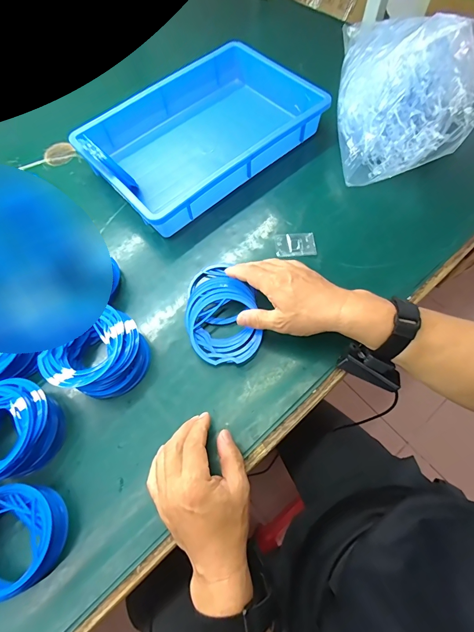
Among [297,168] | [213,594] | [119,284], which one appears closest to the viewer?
[213,594]

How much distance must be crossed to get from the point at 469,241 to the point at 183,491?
0.513m

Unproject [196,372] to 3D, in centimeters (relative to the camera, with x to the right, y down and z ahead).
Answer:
(-5.2, 7.2, 42.7)

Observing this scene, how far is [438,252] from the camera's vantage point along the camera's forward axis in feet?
1.598

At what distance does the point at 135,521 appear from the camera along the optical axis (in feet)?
1.193

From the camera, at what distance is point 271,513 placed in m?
1.040

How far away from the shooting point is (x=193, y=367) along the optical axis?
1.409ft

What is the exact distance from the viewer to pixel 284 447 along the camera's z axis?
0.655 m

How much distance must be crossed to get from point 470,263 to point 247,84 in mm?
1049

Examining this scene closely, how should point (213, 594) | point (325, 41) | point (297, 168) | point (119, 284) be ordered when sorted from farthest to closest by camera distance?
point (325, 41), point (297, 168), point (119, 284), point (213, 594)

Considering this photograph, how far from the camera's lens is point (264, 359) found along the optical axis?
0.432 m

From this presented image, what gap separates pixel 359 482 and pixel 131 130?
0.705 metres

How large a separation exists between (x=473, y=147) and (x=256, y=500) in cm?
104.9

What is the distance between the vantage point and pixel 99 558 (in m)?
0.351

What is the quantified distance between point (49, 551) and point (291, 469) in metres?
0.434

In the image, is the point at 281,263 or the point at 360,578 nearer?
the point at 360,578

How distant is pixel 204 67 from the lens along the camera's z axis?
1.991ft

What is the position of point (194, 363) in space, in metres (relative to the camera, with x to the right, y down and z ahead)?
(-0.056, 0.062, 0.432)

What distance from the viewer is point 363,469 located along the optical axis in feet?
1.711

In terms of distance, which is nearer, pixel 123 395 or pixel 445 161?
pixel 123 395

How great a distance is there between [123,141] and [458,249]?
575 millimetres

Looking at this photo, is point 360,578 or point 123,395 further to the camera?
point 123,395

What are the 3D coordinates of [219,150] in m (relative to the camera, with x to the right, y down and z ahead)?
(-0.030, -0.290, 0.582)
